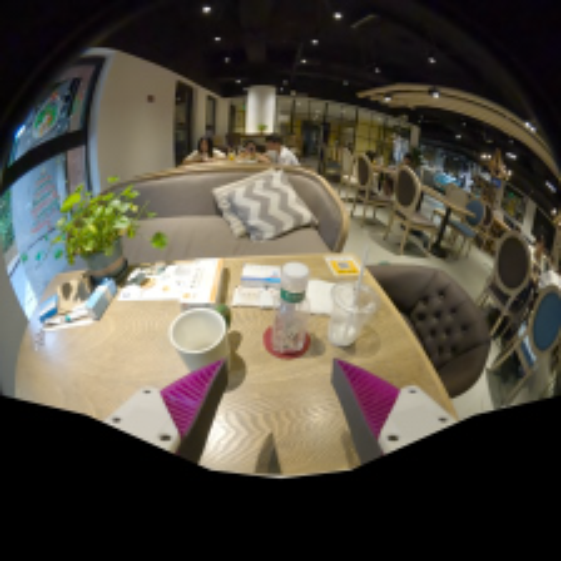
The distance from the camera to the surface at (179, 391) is 4 in.
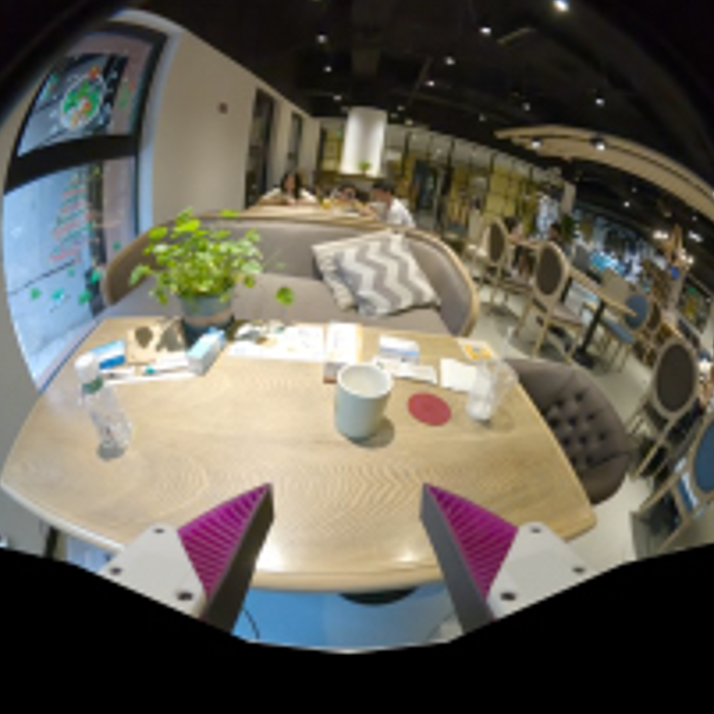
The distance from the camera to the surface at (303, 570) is 12 in.
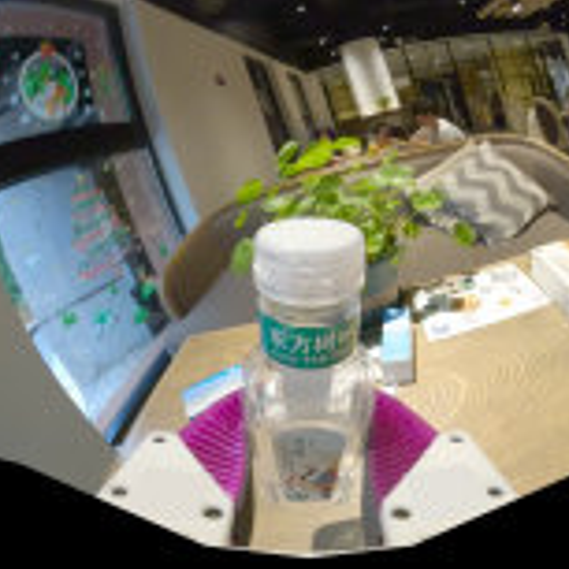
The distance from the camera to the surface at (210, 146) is 80 in.
